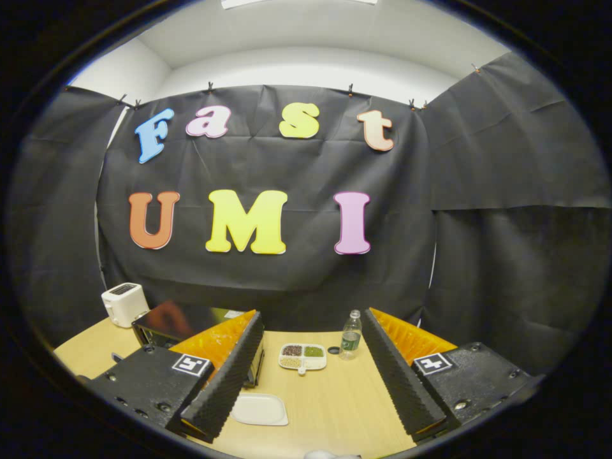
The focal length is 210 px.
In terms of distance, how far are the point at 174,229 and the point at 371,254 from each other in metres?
0.910

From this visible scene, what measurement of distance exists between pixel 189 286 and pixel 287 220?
56.2cm

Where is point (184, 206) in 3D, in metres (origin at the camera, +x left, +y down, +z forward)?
(0.544, -0.118, 0.793)

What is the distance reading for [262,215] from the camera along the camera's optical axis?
34.36 inches

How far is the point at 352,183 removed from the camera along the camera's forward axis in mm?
915

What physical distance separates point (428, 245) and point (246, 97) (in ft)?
4.322

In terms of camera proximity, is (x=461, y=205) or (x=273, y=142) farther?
(x=273, y=142)

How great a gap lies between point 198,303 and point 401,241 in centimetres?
100.4

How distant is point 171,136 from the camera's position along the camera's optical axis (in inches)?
30.95

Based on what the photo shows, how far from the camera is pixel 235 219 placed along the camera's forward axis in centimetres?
84.5

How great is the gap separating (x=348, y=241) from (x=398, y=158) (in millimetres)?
552

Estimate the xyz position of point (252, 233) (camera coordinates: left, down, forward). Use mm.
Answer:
(231, 20, 864)

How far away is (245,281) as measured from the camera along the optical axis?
840 mm

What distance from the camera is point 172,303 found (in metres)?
0.577

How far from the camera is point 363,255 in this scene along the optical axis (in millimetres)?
897

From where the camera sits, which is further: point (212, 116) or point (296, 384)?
point (212, 116)

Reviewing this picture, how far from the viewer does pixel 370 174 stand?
35.95 inches

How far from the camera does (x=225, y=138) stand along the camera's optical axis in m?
0.843

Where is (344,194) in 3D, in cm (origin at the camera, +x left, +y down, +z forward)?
(-17.3, -17.8, 89.6)

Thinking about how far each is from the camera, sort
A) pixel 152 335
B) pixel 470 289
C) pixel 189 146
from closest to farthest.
pixel 152 335, pixel 470 289, pixel 189 146

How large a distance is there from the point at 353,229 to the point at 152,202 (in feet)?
3.201

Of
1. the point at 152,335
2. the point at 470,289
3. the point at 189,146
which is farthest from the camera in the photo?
the point at 189,146
